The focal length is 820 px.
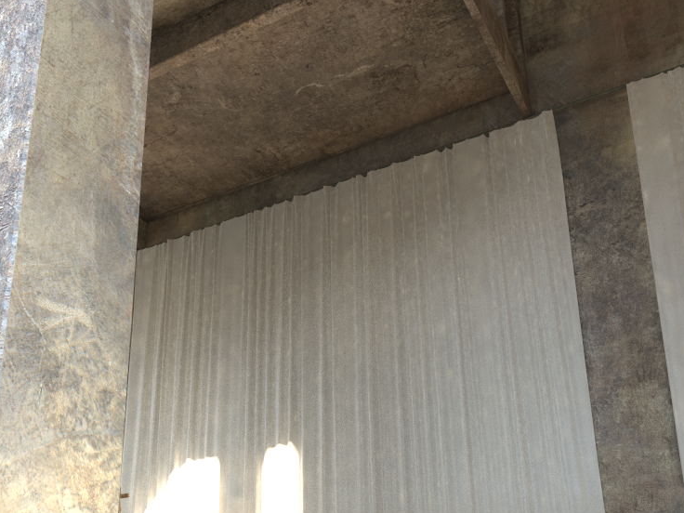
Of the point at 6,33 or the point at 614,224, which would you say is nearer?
the point at 6,33

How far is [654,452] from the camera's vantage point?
31.7 feet

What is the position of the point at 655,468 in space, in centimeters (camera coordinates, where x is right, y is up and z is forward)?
(371, -250, 959)

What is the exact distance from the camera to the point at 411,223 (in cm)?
1260

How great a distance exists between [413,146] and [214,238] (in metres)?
3.77

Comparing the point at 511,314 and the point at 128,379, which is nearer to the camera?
the point at 511,314

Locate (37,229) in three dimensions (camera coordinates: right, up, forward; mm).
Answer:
(-1095, 100, 2947)

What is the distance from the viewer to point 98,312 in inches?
122

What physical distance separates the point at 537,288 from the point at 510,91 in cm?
283

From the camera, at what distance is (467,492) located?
33.8 feet

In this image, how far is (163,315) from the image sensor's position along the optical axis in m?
14.3

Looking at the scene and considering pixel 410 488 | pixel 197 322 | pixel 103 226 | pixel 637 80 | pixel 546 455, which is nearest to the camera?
pixel 103 226

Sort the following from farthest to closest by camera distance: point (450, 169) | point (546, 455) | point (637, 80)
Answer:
point (450, 169) → point (637, 80) → point (546, 455)

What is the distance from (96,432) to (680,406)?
8353mm

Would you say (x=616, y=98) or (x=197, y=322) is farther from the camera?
(x=197, y=322)

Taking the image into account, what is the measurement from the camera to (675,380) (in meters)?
9.78

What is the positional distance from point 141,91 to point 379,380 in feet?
27.7

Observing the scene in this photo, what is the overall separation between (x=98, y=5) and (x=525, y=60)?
1029 centimetres

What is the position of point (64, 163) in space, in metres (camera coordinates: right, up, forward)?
(-1.06, 0.35, 3.18)

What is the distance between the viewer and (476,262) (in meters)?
11.7

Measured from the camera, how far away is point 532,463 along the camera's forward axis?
399 inches

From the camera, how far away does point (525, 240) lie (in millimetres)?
11528

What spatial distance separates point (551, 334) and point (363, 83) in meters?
4.66
